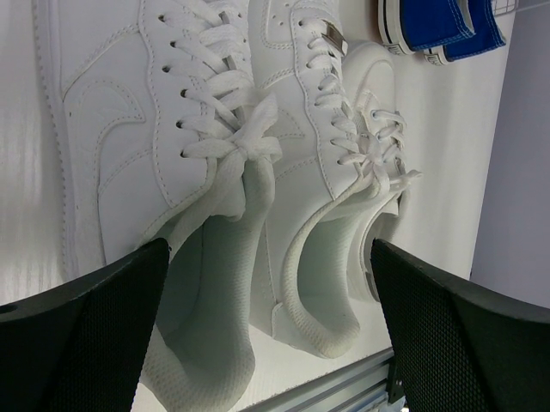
1. Which is the more distant of the spot at (436, 189) and the spot at (430, 303)? Reply in plain English.
That would be the spot at (436, 189).
2. Is the spot at (246, 42) nearer the camera than the spot at (449, 283) is? Return a boolean.
False
3. Looking at this photo, what's the depth of the spot at (261, 348)? [cm] Round it. Reply in plain English.
It's about 30 centimeters away.
4. Based on this photo, what's the distance between the spot at (100, 184) and the spot at (497, 198)? [cm] Round it. Reply in plain English.
Looks like 83 centimeters.
5. In this picture, how far from the camera is the spot at (100, 184)? [cm] Round it. Reply in plain English.
13 centimeters.
6. Say the depth of the spot at (497, 198). [cm] Round it. Reply in plain English.
Somewhere near 74 centimeters.
